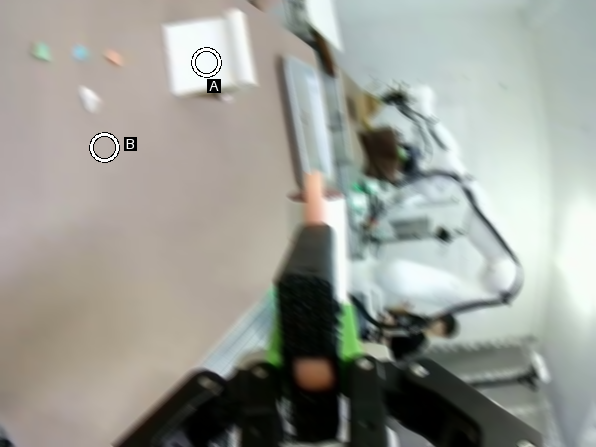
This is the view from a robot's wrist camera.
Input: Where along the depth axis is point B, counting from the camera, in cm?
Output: 32
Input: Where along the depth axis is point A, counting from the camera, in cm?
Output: 44
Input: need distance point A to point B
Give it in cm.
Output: 20
